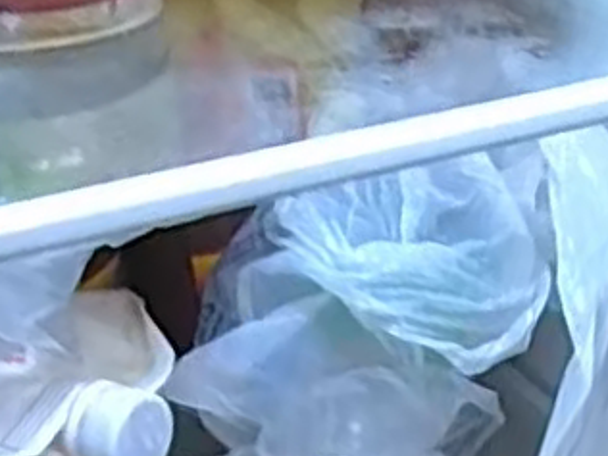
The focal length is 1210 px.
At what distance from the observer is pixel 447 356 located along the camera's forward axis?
0.46m

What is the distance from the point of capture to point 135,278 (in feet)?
2.07

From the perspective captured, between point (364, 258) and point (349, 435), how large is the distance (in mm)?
65

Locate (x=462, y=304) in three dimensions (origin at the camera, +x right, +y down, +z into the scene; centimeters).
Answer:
(6.1, 3.0, 46.5)

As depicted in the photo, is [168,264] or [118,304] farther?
[168,264]

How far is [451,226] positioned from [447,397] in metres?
0.07

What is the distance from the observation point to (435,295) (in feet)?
1.50

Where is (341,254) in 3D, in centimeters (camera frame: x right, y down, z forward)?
(1.4, 1.0, 44.8)

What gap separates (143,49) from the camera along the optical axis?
1.372 feet

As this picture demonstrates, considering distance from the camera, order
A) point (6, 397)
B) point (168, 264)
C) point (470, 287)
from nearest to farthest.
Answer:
1. point (6, 397)
2. point (470, 287)
3. point (168, 264)

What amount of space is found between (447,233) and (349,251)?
0.05m

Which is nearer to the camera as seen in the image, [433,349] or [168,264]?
[433,349]

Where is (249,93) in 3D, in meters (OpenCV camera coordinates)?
(-0.021, -0.053, 0.483)

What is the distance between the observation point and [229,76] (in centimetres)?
47.6

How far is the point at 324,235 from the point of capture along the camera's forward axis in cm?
45.5

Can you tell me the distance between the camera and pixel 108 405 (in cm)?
39.5

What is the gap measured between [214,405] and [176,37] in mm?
144

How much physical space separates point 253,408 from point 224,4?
0.16 m

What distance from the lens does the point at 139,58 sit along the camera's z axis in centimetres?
41.6

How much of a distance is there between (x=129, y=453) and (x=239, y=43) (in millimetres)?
167

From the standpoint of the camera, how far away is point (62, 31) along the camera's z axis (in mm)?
395

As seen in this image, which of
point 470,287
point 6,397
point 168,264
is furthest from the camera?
point 168,264

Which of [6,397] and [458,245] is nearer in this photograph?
[6,397]
